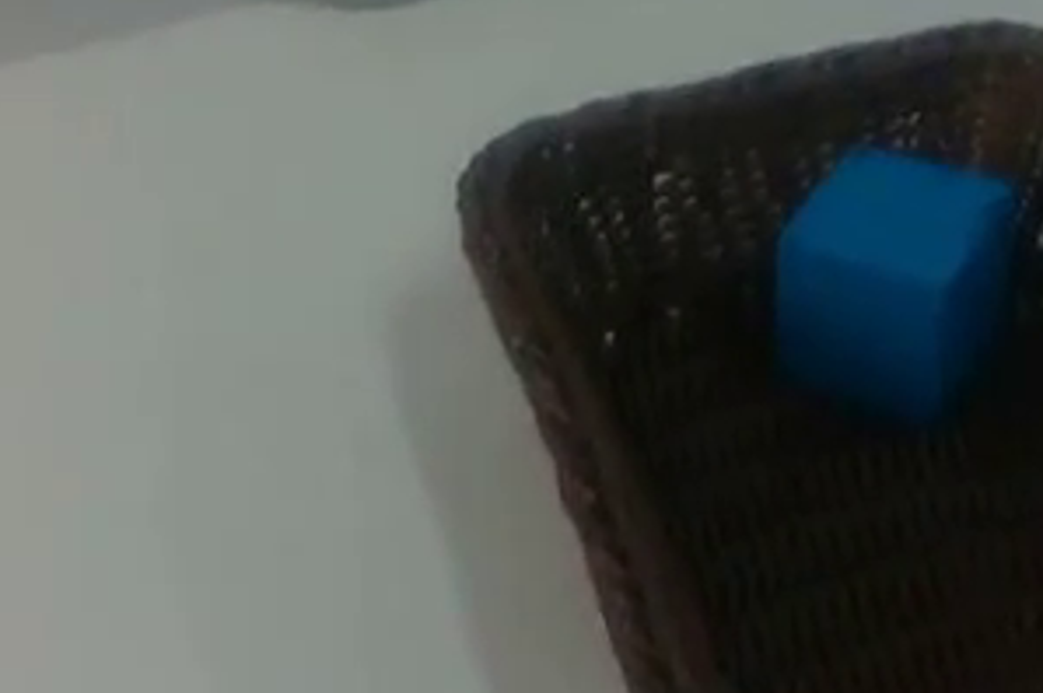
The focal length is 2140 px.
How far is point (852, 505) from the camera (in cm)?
57.8
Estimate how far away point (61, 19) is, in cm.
77.1
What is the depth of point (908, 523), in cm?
57.1
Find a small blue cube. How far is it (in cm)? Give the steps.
Position in the image: (894, 253)
Opposite edges: (860, 405), (922, 157)
Apparent size = sqrt((922 - 860)**2 + (405 - 157)**2) = 256 px
Real size ~ 7.0 cm
Distance from the camera = focal length * real size / apparent size = 2140 * 7.0 / 256 = 58.5 cm
